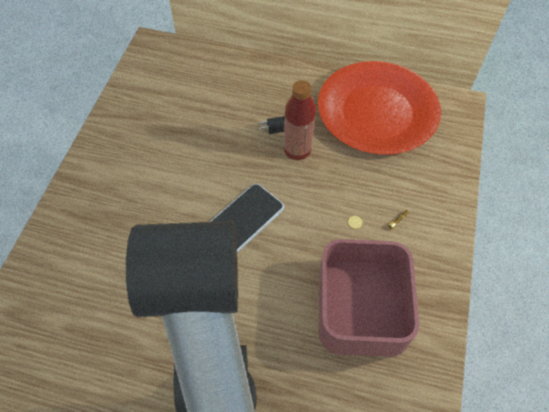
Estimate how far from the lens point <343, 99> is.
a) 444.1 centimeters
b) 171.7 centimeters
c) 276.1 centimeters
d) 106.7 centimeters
d
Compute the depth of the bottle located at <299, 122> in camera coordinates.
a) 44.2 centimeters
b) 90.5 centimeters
b
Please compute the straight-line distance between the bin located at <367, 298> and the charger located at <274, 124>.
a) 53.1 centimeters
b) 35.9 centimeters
b
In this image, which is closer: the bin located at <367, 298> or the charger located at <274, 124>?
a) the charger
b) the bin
b
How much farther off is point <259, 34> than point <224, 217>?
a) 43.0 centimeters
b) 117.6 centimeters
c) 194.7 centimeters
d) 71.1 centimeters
a
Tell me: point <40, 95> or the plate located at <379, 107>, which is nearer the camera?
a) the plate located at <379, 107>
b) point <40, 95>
a
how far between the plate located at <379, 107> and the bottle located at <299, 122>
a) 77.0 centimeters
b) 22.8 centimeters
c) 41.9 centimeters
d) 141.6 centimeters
b
